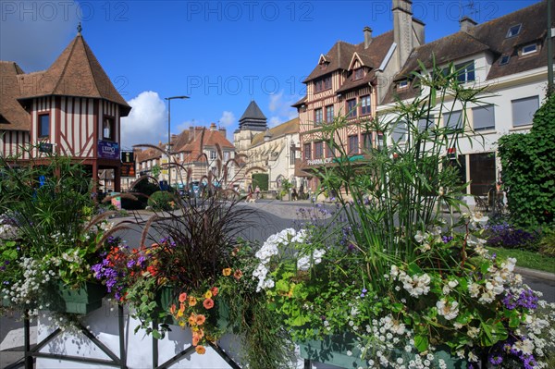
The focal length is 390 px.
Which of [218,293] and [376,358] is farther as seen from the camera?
[218,293]

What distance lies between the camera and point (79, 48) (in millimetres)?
21547

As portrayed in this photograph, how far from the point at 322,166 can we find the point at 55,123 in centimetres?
2020

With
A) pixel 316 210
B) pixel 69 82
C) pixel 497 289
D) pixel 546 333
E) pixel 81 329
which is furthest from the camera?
pixel 69 82

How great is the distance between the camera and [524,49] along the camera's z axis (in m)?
19.9

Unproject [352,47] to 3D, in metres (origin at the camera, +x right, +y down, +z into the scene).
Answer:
(6.21, -11.27, 32.09)

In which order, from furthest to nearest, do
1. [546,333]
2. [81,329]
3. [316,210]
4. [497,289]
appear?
[316,210], [81,329], [546,333], [497,289]

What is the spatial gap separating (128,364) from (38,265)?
2.91ft

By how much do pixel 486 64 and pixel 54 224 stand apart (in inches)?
915

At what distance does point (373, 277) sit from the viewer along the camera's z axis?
190 cm

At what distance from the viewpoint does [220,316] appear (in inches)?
84.4

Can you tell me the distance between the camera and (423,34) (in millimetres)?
28328

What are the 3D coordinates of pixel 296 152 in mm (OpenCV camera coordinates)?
(2440, -4166, 50156)

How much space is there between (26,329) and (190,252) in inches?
66.0

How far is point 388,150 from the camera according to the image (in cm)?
204

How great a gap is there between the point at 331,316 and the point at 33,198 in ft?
7.14

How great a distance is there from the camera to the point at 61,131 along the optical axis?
18906mm

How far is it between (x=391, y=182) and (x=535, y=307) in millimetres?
875

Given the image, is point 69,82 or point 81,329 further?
point 69,82

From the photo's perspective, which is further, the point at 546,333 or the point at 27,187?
the point at 27,187

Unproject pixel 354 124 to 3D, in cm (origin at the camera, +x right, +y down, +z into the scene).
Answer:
(46, -36, 232)

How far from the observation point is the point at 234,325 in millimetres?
2104

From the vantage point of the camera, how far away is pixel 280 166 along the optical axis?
5575 cm
